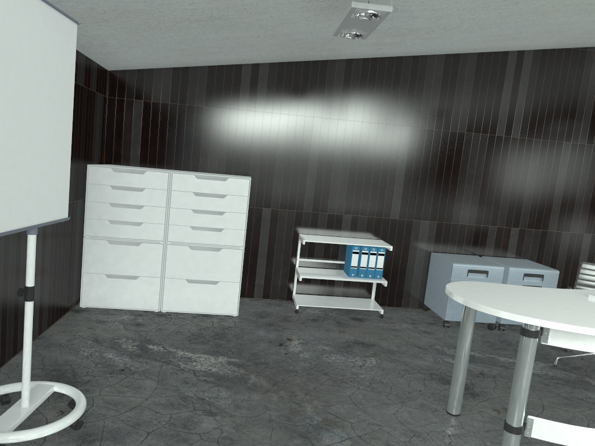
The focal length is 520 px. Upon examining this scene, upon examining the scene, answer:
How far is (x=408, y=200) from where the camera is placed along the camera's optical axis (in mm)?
4941

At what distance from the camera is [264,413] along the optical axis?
8.96 feet

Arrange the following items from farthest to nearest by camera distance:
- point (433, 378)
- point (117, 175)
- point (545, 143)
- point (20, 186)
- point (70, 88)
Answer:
1. point (545, 143)
2. point (117, 175)
3. point (433, 378)
4. point (70, 88)
5. point (20, 186)

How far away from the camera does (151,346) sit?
351 centimetres

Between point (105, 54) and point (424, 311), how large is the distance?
11.9ft

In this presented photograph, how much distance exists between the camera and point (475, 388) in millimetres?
3289

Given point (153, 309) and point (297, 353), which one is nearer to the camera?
point (297, 353)

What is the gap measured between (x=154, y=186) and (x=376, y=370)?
2.22m

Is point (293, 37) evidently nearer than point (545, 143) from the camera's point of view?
Yes

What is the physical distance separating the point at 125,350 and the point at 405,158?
118 inches

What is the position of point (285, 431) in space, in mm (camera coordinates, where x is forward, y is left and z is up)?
(2570, 62, -1039)

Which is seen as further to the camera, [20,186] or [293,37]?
[293,37]

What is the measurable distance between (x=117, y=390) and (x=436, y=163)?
11.4 ft

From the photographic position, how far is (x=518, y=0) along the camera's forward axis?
3211 mm

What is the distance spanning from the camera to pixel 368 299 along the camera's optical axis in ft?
16.4

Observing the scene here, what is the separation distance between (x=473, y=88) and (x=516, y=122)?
54 centimetres

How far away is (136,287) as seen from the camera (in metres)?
4.23

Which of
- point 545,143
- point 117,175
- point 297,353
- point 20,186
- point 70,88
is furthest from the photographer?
point 545,143

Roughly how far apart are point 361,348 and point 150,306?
69.2 inches

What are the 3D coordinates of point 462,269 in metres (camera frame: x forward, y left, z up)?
(4.48, -1.44, -0.41)

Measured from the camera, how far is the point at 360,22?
2874mm

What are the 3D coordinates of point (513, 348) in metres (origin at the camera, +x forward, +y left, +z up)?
(4.16, -1.74, -1.01)

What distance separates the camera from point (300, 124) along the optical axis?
4.76m
